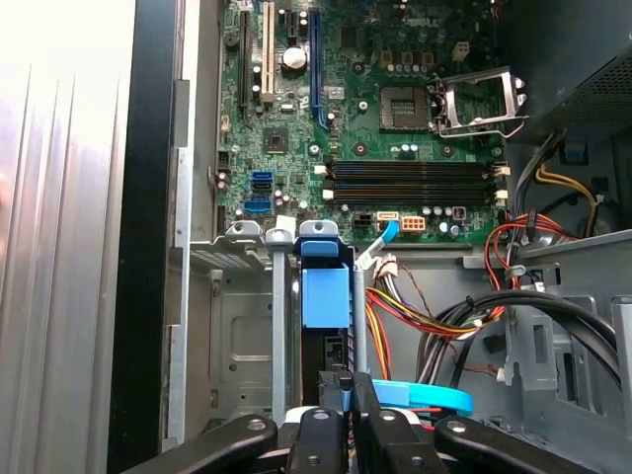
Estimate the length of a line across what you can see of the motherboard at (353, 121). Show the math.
Physical span ≈ 22.5 cm
Edge pixels: (220, 121), (485, 121)
Span in pixels = 485 - 220 = 265 px
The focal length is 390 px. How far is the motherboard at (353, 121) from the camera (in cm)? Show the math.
Distance = focal length × physical span / span in pixels = 390 × 22.5 / 265 = 33.1 cm
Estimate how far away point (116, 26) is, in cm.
36.2
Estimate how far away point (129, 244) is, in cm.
15.8
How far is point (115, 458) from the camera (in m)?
0.147
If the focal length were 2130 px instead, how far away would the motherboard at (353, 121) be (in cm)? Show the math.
Distance = focal length × physical span / span in pixels = 2130 × 22.5 / 265 = 180.8 cm
